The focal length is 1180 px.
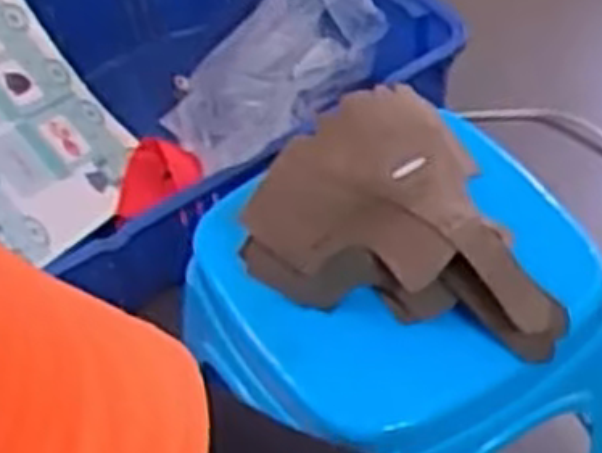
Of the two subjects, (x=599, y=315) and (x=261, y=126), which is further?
(x=261, y=126)

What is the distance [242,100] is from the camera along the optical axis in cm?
166.5

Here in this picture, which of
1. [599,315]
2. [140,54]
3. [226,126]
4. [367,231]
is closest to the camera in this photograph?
[367,231]

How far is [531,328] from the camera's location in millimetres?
816

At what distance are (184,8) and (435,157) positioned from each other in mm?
1144

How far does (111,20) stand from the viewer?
1.964 meters

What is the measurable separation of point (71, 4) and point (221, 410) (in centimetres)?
156.2

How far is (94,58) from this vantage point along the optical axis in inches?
78.15

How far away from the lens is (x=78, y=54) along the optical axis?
1992mm

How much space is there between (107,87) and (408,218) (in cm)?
124.4

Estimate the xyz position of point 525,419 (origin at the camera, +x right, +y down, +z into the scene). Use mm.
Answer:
(181, 156, 938)

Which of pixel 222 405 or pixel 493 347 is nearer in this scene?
pixel 222 405

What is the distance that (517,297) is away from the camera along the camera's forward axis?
821 mm

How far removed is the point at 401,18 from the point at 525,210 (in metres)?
0.823

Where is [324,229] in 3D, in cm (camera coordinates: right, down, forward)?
(1.7, 0.2, 87.4)

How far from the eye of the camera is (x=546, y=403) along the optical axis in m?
0.939

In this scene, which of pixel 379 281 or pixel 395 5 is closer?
pixel 379 281

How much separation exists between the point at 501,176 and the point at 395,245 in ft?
0.630

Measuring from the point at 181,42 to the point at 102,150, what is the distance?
33.3 centimetres

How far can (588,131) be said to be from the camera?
5.915 ft

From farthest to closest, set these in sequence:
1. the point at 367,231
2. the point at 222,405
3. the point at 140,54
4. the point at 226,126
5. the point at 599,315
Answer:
the point at 140,54
the point at 226,126
the point at 599,315
the point at 367,231
the point at 222,405

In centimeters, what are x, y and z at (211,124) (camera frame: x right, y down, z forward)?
(-12.3, -14.0, 166.7)

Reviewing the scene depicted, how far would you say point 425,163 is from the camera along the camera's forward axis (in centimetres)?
87.0
